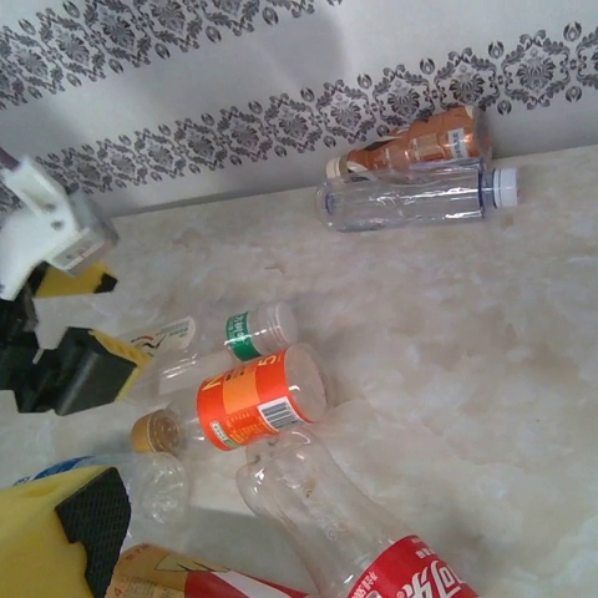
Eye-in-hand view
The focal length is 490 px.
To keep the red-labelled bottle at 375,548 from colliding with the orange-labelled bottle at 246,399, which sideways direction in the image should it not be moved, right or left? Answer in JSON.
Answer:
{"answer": "left"}
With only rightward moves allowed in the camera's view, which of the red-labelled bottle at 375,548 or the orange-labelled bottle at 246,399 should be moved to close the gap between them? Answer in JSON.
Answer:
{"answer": "the orange-labelled bottle"}
